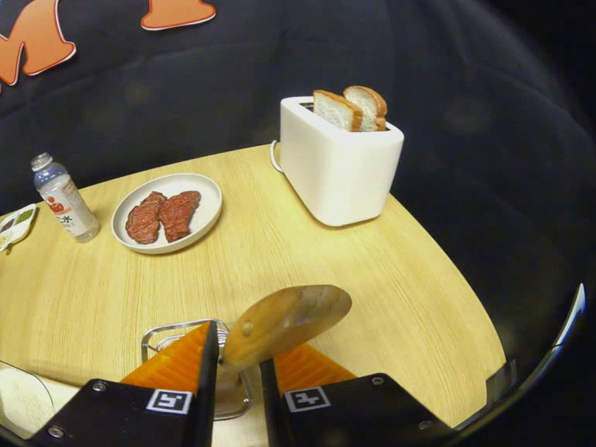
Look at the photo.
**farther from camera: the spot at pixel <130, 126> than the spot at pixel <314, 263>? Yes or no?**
Yes.

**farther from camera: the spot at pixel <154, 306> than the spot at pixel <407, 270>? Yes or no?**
No.

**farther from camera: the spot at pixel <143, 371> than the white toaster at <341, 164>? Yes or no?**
No.

